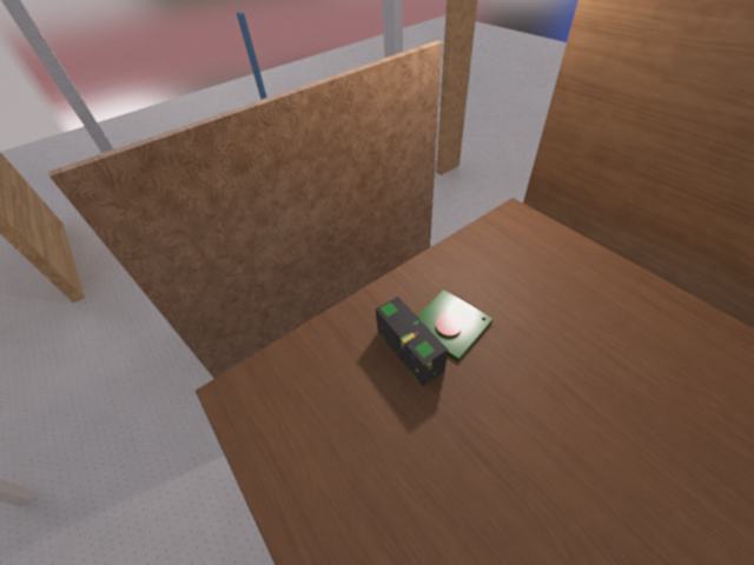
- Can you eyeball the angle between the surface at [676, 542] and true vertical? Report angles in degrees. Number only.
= 90
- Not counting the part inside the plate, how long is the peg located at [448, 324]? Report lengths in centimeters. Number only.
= 0.8
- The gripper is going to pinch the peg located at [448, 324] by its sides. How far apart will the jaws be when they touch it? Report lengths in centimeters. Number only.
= 5.1
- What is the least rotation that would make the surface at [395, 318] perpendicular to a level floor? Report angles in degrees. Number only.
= 90
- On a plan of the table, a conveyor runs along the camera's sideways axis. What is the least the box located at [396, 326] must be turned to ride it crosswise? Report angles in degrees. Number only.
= 30
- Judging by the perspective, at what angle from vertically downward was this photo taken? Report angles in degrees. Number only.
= 42
